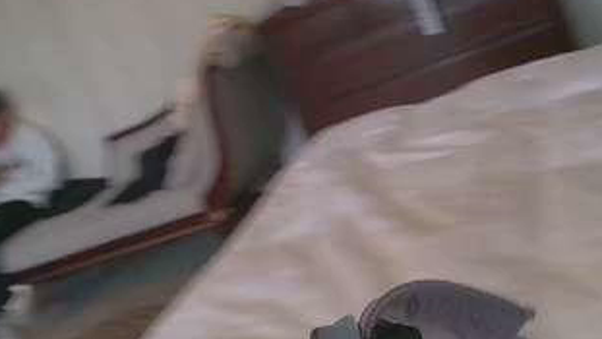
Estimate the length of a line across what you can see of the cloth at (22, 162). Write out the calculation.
Real size ≈ 42.6 cm
Opposite edges: (22, 123), (22, 200)
Size in pixels = 200 - 123 = 77 px
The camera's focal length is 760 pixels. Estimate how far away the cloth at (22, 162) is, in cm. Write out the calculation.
Distance = focal length · real size / size in pixels = 760 · 42.6 / 77 = 420.5 cm
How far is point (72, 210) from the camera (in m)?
3.80
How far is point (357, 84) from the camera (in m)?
3.11
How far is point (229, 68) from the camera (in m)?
3.00
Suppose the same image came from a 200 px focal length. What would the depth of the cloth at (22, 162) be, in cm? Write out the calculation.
Distance = focal length · real size / size in pixels = 200 · 42.6 / 77 = 110.6 cm
